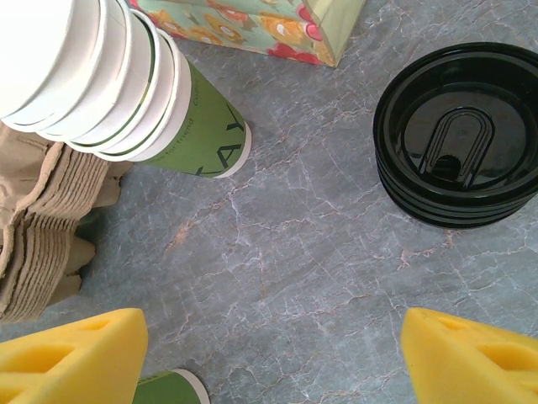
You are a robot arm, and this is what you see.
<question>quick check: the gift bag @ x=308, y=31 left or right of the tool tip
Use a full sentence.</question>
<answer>The lateral correction needed for the gift bag @ x=308, y=31 is to the right.</answer>
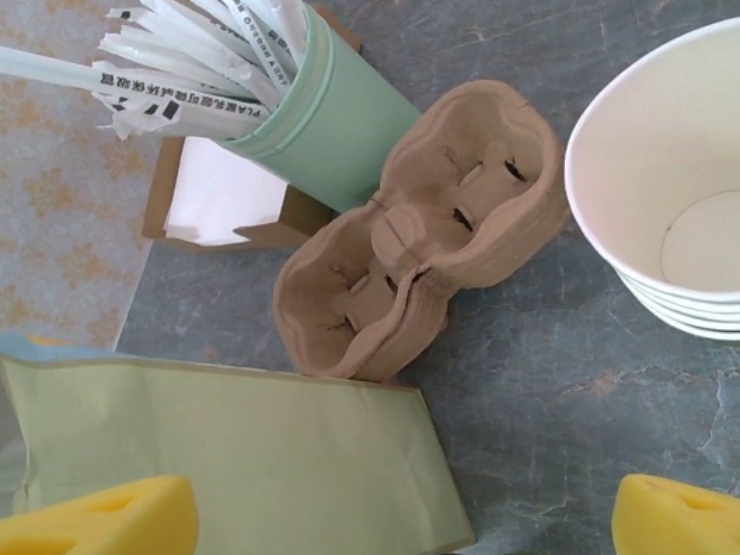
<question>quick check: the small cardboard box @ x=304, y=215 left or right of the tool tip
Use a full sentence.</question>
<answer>The lateral correction needed for the small cardboard box @ x=304, y=215 is to the left.</answer>
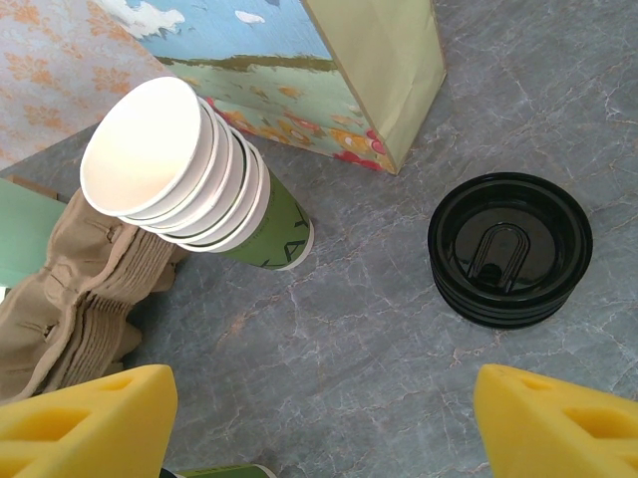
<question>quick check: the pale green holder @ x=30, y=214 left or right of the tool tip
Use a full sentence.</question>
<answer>The lateral correction needed for the pale green holder @ x=30, y=214 is to the left.</answer>
